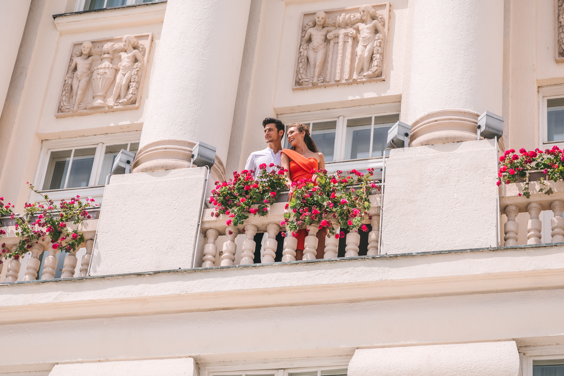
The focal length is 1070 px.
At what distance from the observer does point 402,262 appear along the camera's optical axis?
407 inches

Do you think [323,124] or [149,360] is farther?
[323,124]

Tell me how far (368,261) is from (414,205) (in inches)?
32.9

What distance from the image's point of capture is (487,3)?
489 inches

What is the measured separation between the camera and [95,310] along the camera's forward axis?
11.1m

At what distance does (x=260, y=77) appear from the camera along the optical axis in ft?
45.0

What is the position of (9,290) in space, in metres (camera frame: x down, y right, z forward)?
(1.10, -2.93, 11.43)

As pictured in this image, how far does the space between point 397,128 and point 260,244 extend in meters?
1.93

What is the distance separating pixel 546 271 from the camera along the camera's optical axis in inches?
386

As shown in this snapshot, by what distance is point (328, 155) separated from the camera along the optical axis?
13188 mm

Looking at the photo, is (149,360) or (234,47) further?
(234,47)

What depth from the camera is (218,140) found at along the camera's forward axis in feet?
41.8

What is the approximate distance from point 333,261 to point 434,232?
1051 mm

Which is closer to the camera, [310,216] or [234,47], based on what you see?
[310,216]

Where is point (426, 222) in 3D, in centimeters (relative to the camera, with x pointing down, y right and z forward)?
(35, 145, 1067)

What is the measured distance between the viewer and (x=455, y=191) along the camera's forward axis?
10.8 meters

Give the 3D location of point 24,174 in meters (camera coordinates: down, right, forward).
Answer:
(-0.18, -3.37, 13.88)

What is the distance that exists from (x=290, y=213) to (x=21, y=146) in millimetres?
4837

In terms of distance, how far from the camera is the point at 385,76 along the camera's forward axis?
13.2 m

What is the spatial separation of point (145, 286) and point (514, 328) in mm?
3748

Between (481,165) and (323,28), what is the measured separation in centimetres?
383
